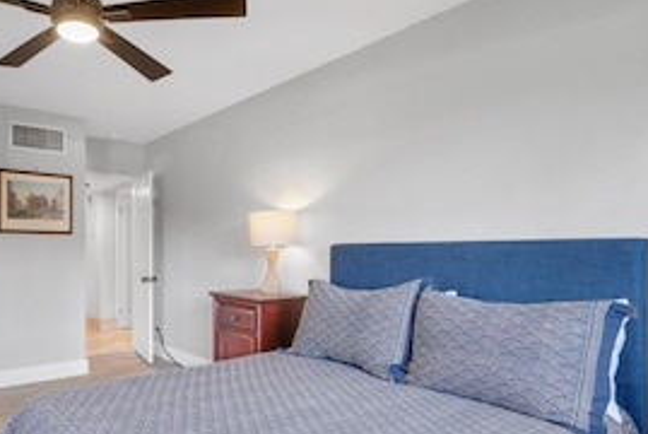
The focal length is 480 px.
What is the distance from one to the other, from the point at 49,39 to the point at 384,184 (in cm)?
209

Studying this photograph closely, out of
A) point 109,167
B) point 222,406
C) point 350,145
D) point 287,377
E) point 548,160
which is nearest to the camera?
point 222,406

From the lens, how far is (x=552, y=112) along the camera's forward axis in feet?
8.81

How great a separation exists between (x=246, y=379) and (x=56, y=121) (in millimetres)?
3335

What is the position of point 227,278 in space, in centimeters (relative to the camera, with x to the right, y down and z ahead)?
(-98, 58, 430)

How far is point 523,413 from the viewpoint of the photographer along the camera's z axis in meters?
2.01

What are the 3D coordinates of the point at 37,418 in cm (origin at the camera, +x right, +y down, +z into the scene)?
(-107, 74, 150)

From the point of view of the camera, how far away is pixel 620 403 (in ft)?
7.75

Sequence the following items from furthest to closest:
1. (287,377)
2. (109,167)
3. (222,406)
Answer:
(109,167) > (287,377) > (222,406)

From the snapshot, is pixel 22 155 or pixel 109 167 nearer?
pixel 22 155

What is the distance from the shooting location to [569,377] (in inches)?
79.9

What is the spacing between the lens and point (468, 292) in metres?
2.77

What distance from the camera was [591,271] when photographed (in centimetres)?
246

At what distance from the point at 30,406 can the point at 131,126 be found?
3.61 metres

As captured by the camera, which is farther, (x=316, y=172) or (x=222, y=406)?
(x=316, y=172)

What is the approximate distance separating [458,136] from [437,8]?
2.35 feet

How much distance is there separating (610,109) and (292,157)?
1921mm

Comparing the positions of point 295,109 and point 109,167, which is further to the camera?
point 109,167

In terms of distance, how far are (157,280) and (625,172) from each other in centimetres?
395

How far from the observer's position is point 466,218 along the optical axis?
2898mm

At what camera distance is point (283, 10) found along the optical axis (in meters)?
2.81

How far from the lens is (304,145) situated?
3723 mm

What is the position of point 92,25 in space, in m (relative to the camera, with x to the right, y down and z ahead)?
(-0.95, -0.76, 1.78)
